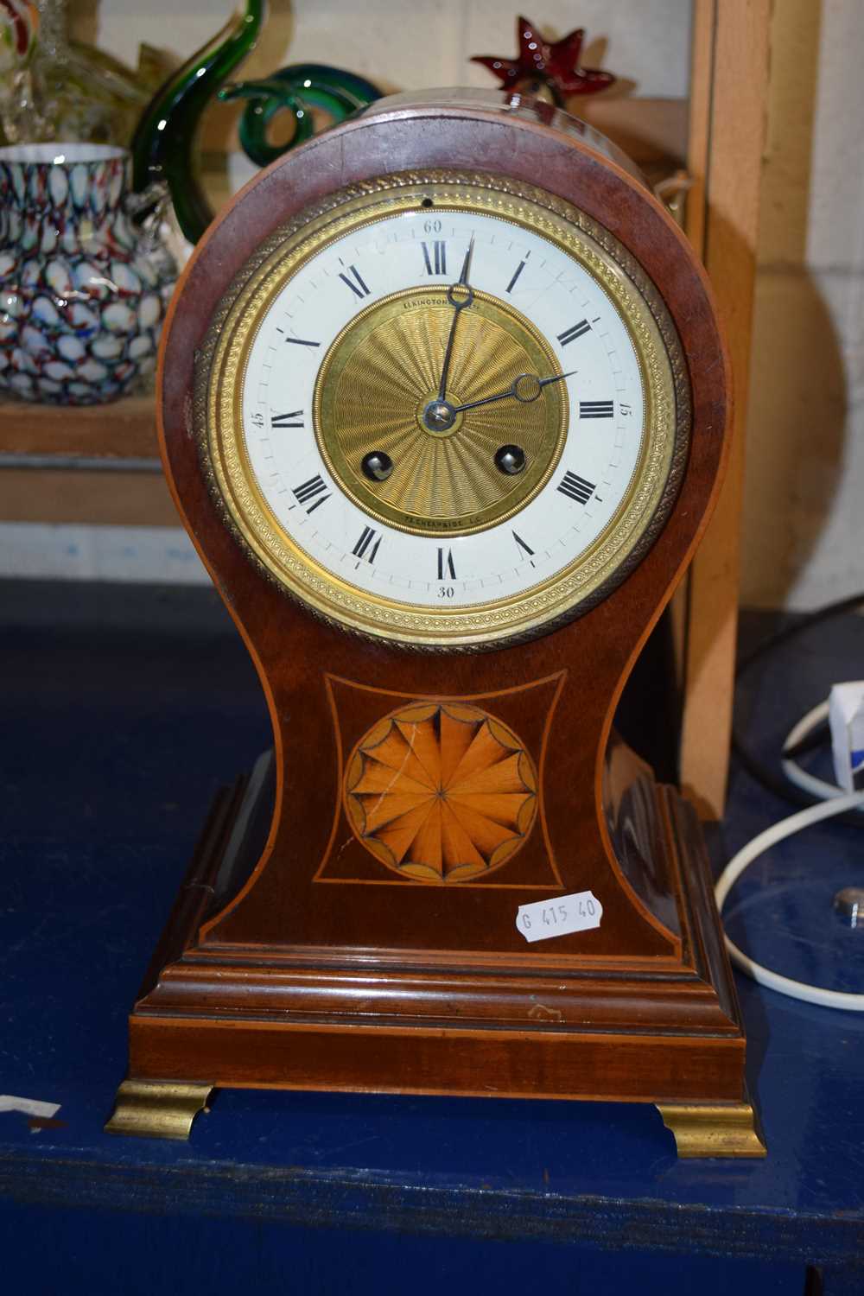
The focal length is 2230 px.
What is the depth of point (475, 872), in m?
0.654
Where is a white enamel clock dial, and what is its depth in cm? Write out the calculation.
Pixel: (443, 415)
Opposite edges: (210, 438), (672, 391)
Span in the image = sqrt((672 - 210)^2 + (438 - 391)^2) = 464 px
Actual span: about 12.7 cm
Distance from the camera = focal length * actual span / span in the image = 2230 * 12.7 / 464 = 61.0 cm
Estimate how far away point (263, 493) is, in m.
0.617
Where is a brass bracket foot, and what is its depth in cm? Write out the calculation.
Pixel: (157, 1108)
Opposite edges: (111, 1114), (206, 1101)
Span in the image = sqrt((206 - 111)^2 + (1114 - 1101)^2) = 96 px
Actual span: about 2.8 cm
Distance from the camera = focal length * actual span / span in the image = 2230 * 2.8 / 96 = 65.0 cm
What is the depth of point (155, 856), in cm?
78.7
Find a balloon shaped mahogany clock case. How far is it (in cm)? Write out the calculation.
Pixel: (444, 627)
Opposite edges: (444, 98), (444, 1086)
Span in the image = 1086 - 98 = 988 px
Actual span: about 27.6 cm
Distance from the camera = focal length * actual span / span in the image = 2230 * 27.6 / 988 = 62.3 cm
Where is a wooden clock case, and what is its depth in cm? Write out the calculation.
Pixel: (606, 829)
Opposite edges: (443, 1086), (459, 91)
Span in the image = sqrt((459 - 443)^2 + (1086 - 91)^2) = 995 px
Actual span: about 29.1 cm
Distance from the camera = focal length * actual span / span in the image = 2230 * 29.1 / 995 = 65.2 cm
